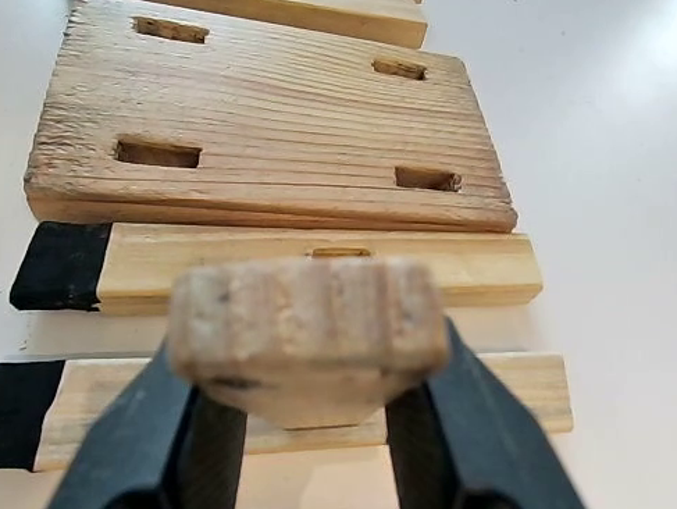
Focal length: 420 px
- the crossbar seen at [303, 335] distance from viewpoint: 5.9 centimetres.
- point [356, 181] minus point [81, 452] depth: 12.5 centimetres.
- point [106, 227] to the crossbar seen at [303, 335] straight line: 12.6 centimetres.
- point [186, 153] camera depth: 17.3 centimetres.
